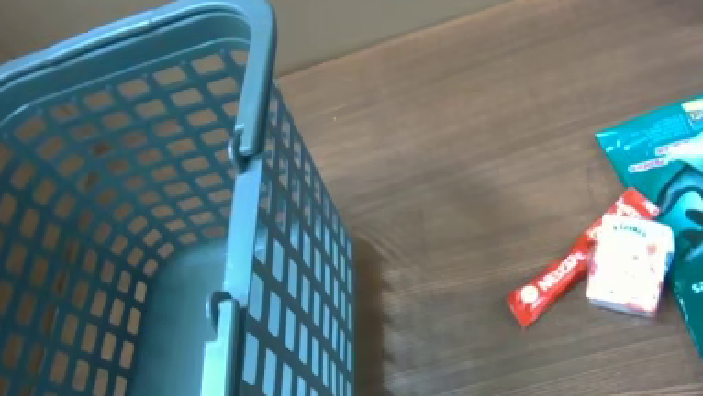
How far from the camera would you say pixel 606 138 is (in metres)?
0.56

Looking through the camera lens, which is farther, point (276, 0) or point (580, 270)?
point (276, 0)

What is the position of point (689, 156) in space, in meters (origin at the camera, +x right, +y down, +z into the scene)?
(0.293, -0.036, 0.504)

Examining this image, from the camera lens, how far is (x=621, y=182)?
1.745 ft

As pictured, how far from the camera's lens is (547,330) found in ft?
1.60

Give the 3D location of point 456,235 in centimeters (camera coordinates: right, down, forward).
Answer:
(10.3, 3.7, 57.9)

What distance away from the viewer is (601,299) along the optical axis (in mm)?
465

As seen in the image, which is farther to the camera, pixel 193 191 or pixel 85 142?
pixel 193 191

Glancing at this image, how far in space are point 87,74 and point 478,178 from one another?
36.7cm

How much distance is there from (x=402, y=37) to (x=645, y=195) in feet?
1.29

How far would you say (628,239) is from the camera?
0.47 metres

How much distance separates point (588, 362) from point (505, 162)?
0.23m

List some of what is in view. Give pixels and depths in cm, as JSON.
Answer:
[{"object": "basket", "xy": [70, 283], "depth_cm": 57.0}]

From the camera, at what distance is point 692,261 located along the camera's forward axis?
0.46m

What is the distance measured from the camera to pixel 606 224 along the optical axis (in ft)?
1.60

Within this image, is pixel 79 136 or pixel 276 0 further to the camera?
pixel 276 0

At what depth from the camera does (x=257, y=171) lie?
0.34 m

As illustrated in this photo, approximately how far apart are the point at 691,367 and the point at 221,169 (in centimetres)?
44.0
